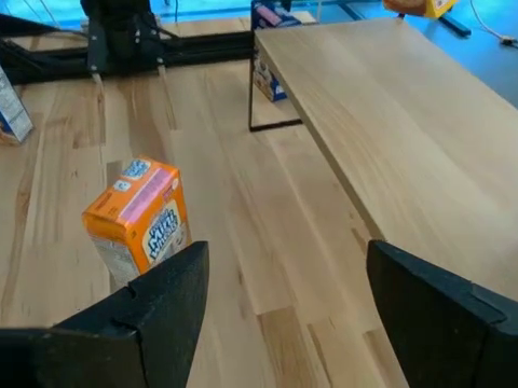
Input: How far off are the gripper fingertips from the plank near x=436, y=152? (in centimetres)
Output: I estimate 22.1 centimeters.
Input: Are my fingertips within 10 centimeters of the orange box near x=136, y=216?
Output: no
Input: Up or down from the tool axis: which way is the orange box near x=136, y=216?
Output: It's down in the gripper's frame.
